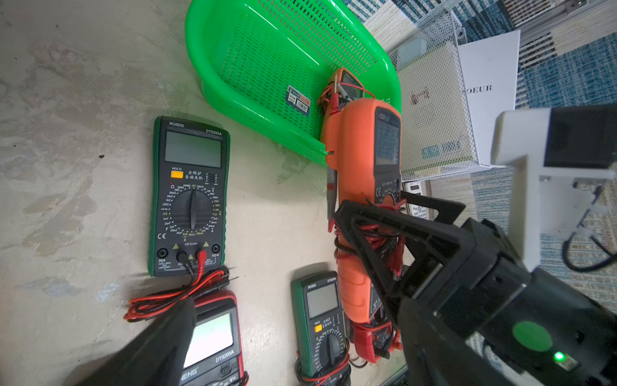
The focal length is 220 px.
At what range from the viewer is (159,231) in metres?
0.23

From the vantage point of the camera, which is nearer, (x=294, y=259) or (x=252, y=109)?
(x=252, y=109)

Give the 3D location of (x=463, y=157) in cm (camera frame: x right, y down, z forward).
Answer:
(35.1, -5.9, 45.8)

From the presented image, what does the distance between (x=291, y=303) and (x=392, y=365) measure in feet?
0.98

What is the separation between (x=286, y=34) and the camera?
0.39 metres

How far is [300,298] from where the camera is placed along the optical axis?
0.32 m

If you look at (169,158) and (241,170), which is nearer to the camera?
(169,158)

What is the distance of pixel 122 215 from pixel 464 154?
592 mm

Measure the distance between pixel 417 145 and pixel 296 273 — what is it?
0.42 metres

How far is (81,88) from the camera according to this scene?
0.23 m

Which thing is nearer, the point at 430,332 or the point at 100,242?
the point at 430,332

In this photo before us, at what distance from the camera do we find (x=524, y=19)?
0.53m

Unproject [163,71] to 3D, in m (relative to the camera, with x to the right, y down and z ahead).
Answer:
(-0.171, -0.138, 0.273)

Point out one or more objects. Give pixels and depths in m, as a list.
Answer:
- green multimeter [190, 197]: 0.248 m

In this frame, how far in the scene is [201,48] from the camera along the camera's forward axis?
206 millimetres

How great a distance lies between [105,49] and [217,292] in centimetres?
29.1

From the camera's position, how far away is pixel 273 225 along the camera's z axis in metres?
0.33

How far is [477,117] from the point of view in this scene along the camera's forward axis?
0.45m
